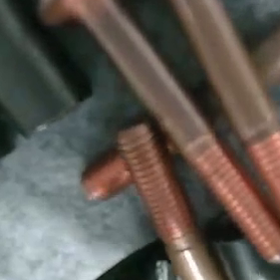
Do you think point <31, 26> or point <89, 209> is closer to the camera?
point <31, 26>
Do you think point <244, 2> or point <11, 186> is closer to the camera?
point <244, 2>
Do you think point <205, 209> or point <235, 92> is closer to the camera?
point <235, 92>
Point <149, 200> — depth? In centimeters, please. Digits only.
9.8
